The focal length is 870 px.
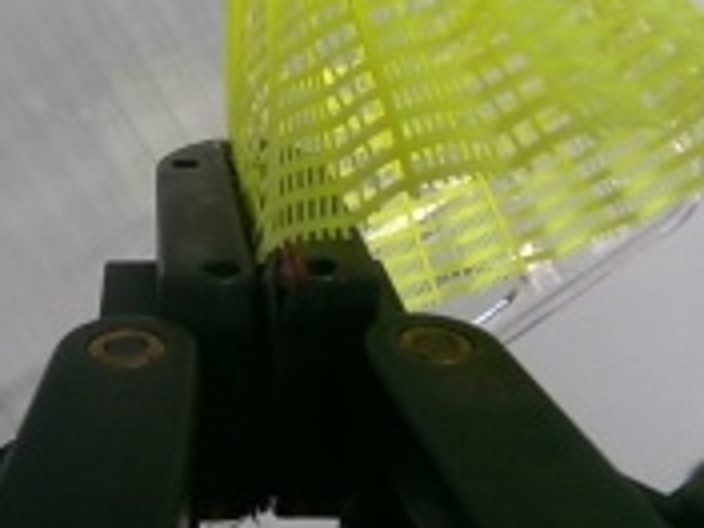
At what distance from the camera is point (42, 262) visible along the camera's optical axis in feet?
0.697

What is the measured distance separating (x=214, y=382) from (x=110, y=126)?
0.473ft

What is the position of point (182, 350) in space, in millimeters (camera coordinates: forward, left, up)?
(78, 16, -8)

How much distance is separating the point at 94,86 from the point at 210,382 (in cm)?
14.6

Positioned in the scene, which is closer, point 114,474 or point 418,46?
point 114,474

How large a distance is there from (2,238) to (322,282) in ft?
0.491

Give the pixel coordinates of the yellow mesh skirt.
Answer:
(482,90)

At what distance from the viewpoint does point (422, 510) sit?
0.230 feet

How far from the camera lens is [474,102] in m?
0.090

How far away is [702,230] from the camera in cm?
27.7

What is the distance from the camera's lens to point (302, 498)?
3.58 inches

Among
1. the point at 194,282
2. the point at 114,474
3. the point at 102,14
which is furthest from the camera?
the point at 102,14

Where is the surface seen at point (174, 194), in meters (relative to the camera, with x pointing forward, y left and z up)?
(0.101, 0.021, 0.008)

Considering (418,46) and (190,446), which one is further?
(418,46)

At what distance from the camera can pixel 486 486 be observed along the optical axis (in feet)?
0.212

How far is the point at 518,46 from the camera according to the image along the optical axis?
92 mm

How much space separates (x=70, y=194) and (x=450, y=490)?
0.170m

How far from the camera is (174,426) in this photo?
0.067 m
